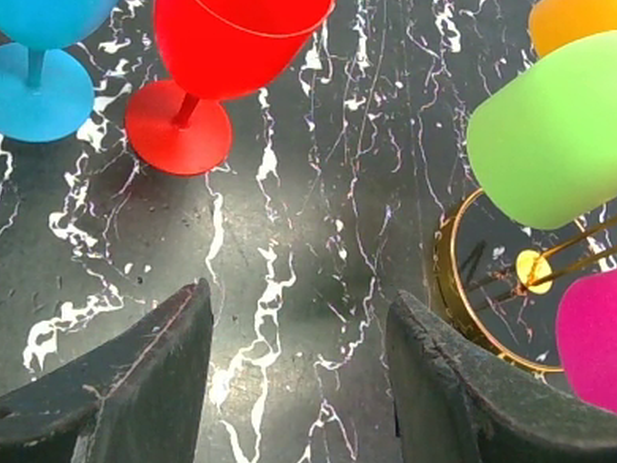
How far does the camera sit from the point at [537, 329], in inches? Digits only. 18.4
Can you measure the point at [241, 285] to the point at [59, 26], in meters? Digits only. 0.191
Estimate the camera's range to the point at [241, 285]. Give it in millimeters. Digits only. 406
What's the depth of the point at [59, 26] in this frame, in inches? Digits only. 11.4
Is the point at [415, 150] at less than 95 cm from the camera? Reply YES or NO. YES.
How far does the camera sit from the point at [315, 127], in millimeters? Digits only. 477
